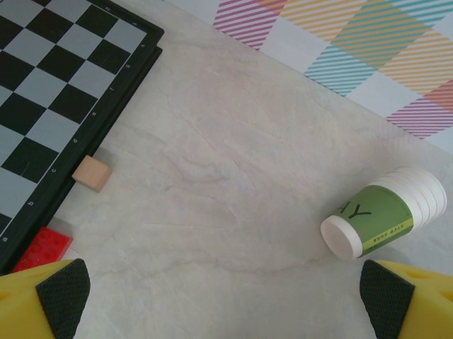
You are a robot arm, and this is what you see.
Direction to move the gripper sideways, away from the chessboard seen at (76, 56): right.
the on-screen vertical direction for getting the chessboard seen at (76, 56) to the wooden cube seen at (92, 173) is down
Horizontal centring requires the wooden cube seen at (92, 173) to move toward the right.
